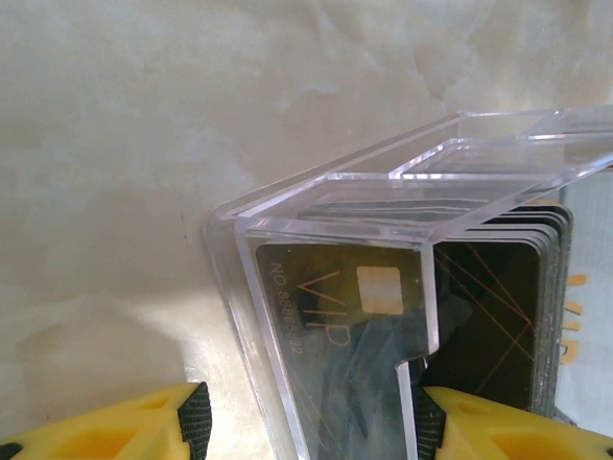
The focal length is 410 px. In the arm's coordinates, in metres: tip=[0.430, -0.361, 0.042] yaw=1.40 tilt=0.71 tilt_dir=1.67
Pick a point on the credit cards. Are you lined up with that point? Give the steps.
Credit cards: at (337, 345)
Spot straight below the gripper: (298, 393)
Offset right in the image ~ 0.002 m
Offset up in the image ~ 0.017 m
Image right, in the arm's axes = (cos(yaw), sin(yaw)) = (cos(1.40), sin(1.40)) = (0.170, 0.985)
Image up, in the arm's axes = (-sin(yaw), cos(yaw)) = (-0.985, 0.170)
Move = offset right * image right + offset up * image up = 0.002 * (0.170, 0.985) + 0.017 * (-0.985, 0.170) = (-0.016, 0.005) m
Goal = tip + move = (0.430, -0.361) + (-0.016, 0.005) = (0.414, -0.356) m
Length of the move = sqrt((-0.016)**2 + 0.005**2) = 0.017 m
Lined up (within 0.02 m)? 0.017 < 0.02, so yes
